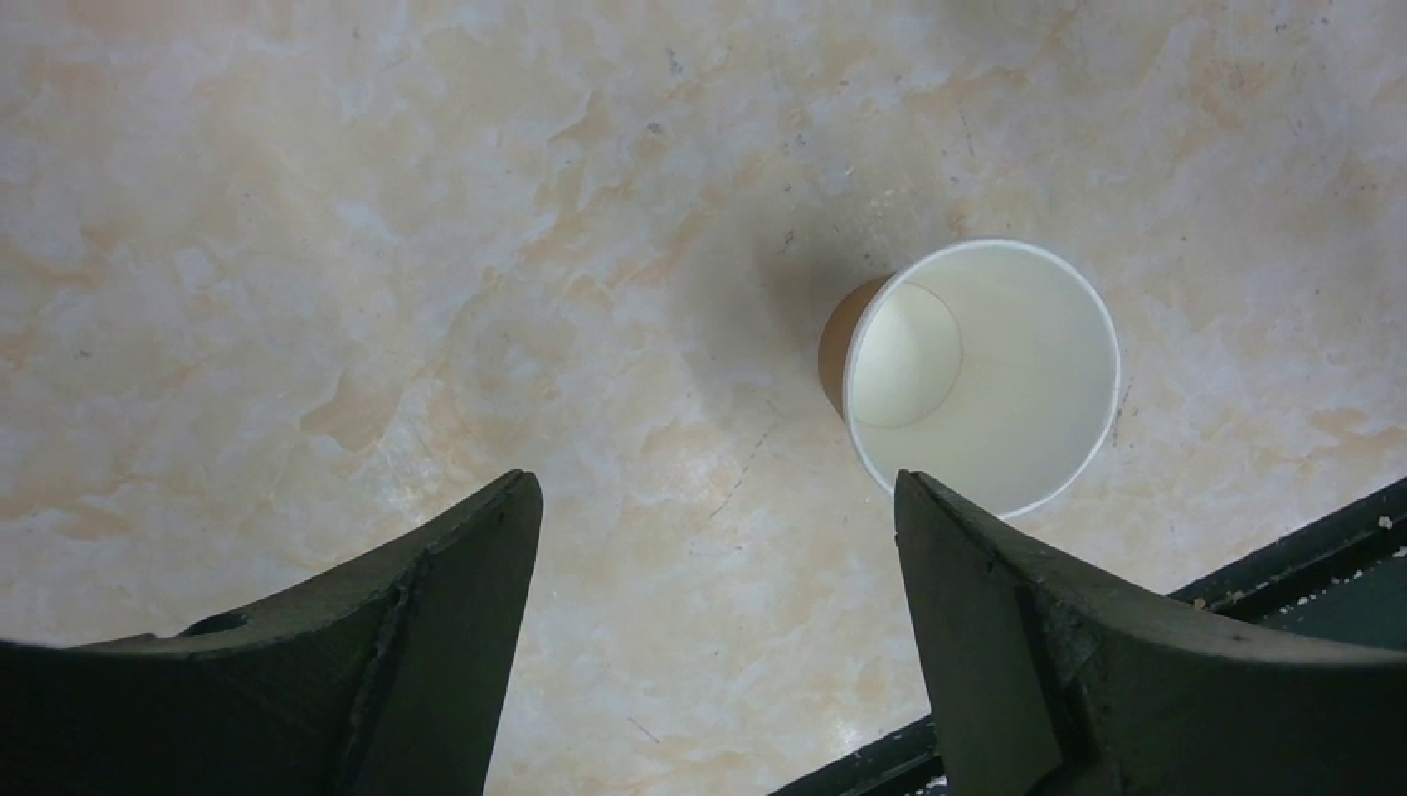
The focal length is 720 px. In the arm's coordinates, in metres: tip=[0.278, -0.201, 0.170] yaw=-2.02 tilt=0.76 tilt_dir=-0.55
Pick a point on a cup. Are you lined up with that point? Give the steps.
Cup: pixel (969, 347)
Where the gripper would land if it went straight down: (680, 401)
Offset right in the image ≈ 0.121 m
Offset up in the image ≈ 0.023 m
Image right, in the arm's axes = (cos(yaw), sin(yaw)) = (cos(-2.02), sin(-2.02)) = (-0.434, -0.901)
Image up, in the arm's axes = (-sin(yaw), cos(yaw)) = (0.901, -0.434)
Move = offset right × image right + offset up × image up = 0.121 × (-0.434, -0.901) + 0.023 × (0.901, -0.434) = (-0.032, -0.119) m
Goal = tip + move = (0.278, -0.201) + (-0.032, -0.119) = (0.246, -0.320) m
Distance to move = √((-0.032)² + (-0.119)²) = 0.123 m
Lined up (within 0.02 m)? 0.123 ≥ 0.02, so no
